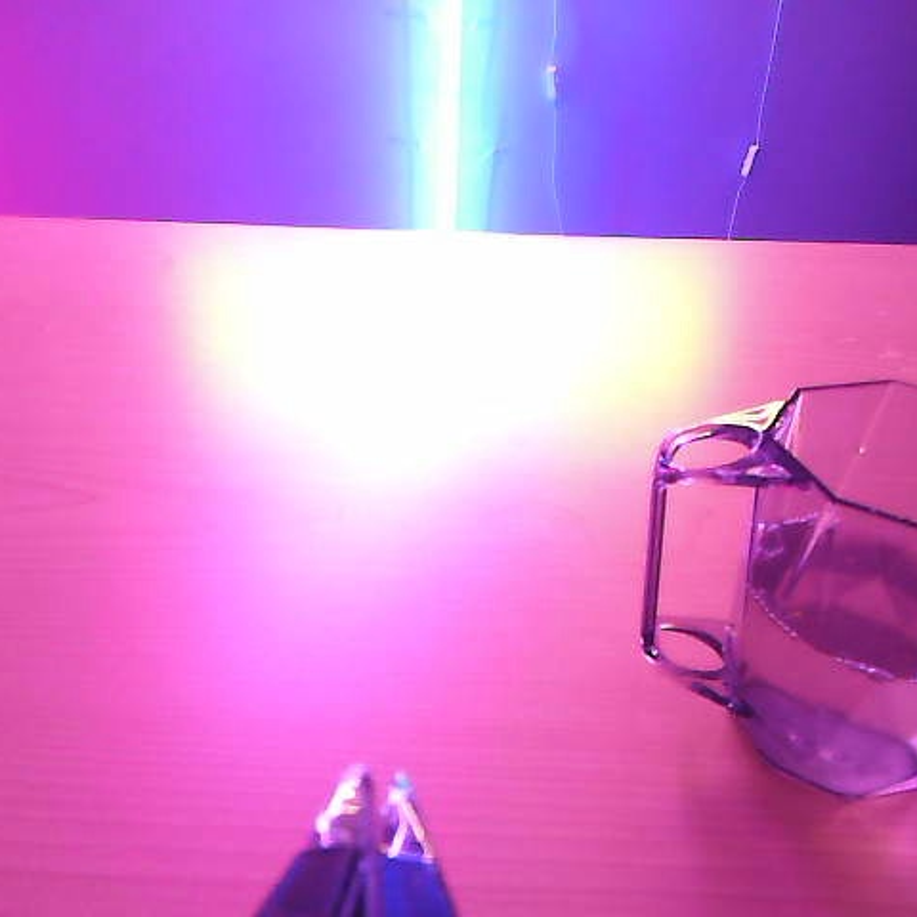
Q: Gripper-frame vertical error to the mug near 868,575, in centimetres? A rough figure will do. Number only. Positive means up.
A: -5
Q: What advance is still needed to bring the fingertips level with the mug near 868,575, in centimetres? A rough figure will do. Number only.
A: 11
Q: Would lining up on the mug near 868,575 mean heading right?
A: yep
